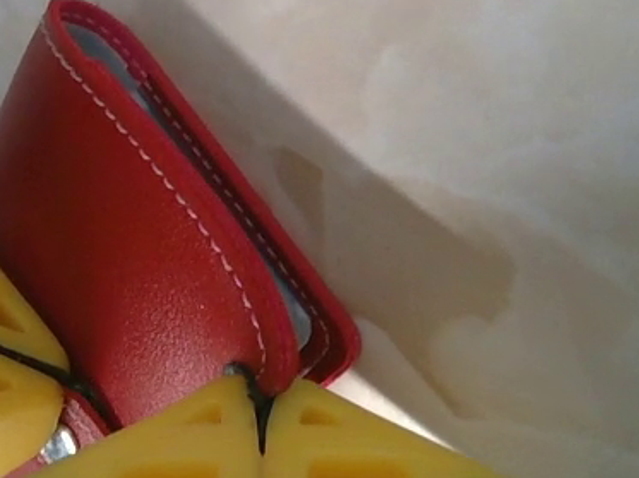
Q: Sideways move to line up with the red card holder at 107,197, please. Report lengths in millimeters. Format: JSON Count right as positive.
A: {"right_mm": -24}
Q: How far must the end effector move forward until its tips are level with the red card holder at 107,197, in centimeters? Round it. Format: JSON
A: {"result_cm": 2}
